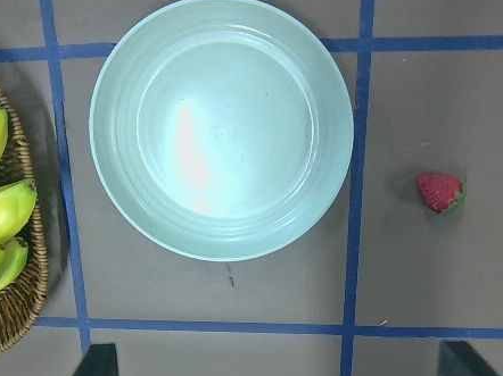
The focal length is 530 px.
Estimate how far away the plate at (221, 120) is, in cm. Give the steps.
True size: about 19.7 cm
Edges: (89, 128), (352, 128)
Size in pixels = 352 - 89 = 263 px
Distance from the camera = focal length * true size / size in pixels = 530 * 19.7 / 263 = 39.7 cm
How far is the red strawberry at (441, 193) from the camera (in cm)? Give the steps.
True size: about 3.1 cm
Edges: (420, 193), (464, 193)
Size in pixels = 464 - 420 = 44 px
Distance from the camera = focal length * true size / size in pixels = 530 * 3.1 / 44 = 37.3 cm
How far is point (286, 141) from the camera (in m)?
0.413
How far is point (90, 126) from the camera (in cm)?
40.2
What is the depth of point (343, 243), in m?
0.443
